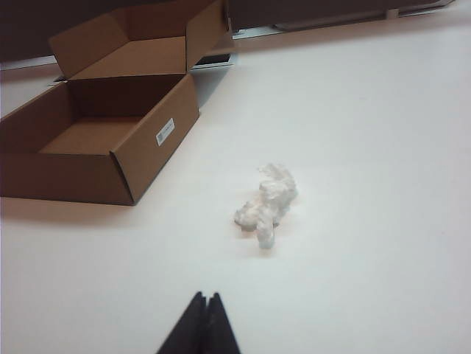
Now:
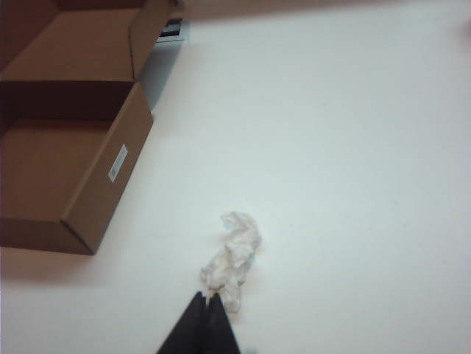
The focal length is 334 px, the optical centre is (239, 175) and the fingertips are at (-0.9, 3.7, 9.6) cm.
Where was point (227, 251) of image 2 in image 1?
[262, 190]
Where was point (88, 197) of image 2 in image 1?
[136, 145]
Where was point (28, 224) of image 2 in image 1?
[80, 160]
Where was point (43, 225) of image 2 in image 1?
[93, 160]
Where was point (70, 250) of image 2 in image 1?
[113, 198]
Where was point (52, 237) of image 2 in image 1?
[100, 178]
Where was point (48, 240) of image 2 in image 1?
[95, 185]
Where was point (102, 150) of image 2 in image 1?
[153, 112]
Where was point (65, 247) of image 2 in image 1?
[108, 193]
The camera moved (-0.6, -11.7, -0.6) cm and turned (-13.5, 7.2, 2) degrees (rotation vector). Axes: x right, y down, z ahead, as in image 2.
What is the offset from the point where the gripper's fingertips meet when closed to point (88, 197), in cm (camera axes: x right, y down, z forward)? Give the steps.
Same point in image 1: (136, 145)
Lens distortion: small
Without the rotation = (136, 145) rotated by (13.5, -7.2, -2) degrees = (78, 63)
Parallax in y = 63 − 197 = -134 px
Pixels from centre = 63 − 175 = -112 px
Depth = (focal length × move down − pixels from centre × move ahead) ÷ parallax = (334 × (-11.7) − (-112) × (-0.6)) ÷ (-134) = (-3907.8 − 67.2) ÷ (-134) = -3975 ÷ (-134) = 29.7 cm
Right of the camera = (x − centre x) × depth ÷ focal length = (88 − 239) × 29.7 ÷ 334 = -13.4 cm
Down from the camera = (y − centre y) × depth ÷ focal length = (197 − 175) × 29.7 ÷ 334 = 2.0 cm
From the fingertips = (right, down, depth) − fingertips = (-13.4, 2.0, 29.7) − (-0.9, 3.7, 9.6) = (-12.5, -1.7, 20.1) cm
If I closed now, would that point be between the fingertips? no
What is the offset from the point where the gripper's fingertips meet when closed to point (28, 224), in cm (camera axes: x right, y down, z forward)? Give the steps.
Same point in image 1: (80, 160)
Lens distortion: small
Without the rotation = (80, 160) rotated by (13.5, -7.2, -2) degrees = (15, 82)
Parallax in y = 82 − 224 = -142 px
Pixels from centre = 82 − 175 = -93 px
Depth = (focal length × move down − pixels from centre × move ahead) ÷ parallax = (334 × (-11.7) − (-93) × (-0.6)) ÷ (-142) = (-3907.8 − 55.8) ÷ (-142) = -3963.6 ÷ (-142) = 27.9 cm
Right of the camera = (x − centre x) × depth ÷ focal length = (28 − 239) × 27.9 ÷ 334 = -17.6 cm
Down from the camera = (y − centre y) × depth ÷ focal length = (224 − 175) × 27.9 ÷ 334 = 4.1 cm
From the fingertips = (right, down, depth) − fingertips = (-17.6, 4.1, 27.9) − (-0.9, 3.7, 9.6) = (-16.7, 0.4, 18.3) cm
If I closed now, would that point be between the fingertips? no
